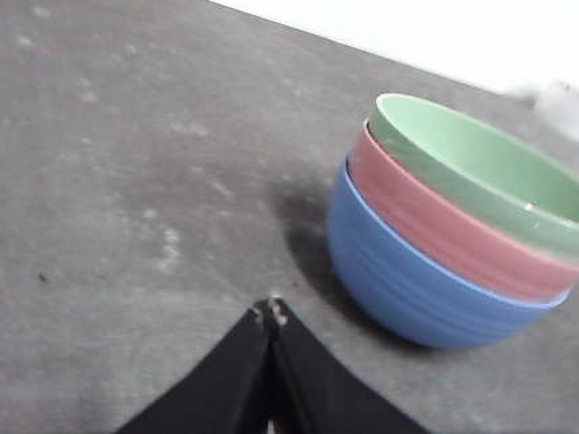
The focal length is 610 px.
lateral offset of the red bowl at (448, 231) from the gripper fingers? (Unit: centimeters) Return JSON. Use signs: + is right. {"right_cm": 8.5}
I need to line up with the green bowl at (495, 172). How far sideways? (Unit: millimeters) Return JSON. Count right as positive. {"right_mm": 154}
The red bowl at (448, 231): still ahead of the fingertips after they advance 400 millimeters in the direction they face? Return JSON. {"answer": false}
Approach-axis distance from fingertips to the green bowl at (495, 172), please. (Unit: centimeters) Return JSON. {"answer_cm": 28.2}
